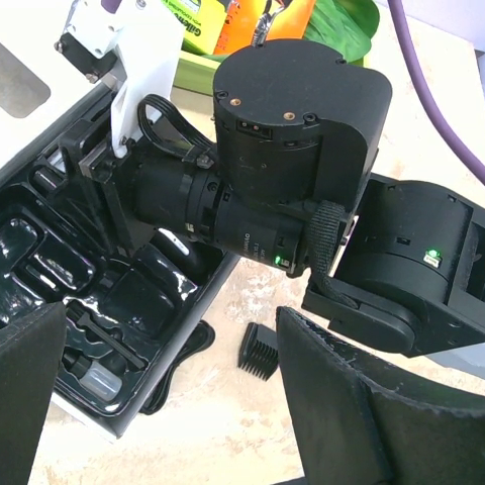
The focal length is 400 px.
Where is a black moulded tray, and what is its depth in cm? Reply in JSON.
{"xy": [13, 252], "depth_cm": 34.9}
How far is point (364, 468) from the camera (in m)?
0.075
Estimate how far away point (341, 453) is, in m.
0.086
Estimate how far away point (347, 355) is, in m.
0.095
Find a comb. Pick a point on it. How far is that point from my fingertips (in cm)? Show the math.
Where the fingertips would meet: pixel (169, 310), depth ≈ 14.8 cm
Comb: pixel (258, 353), depth ≈ 43.1 cm
Ahead = object depth − fingertip depth = 43.1 − 14.8 = 28.3 cm
Right of the fingertips ≈ 8.1 cm
Down from the fingertips ≈ 9.3 cm
Distance = √(ahead² + right² + down²) = √(28.3² + 8.1² + 9.3²) = 30.9 cm
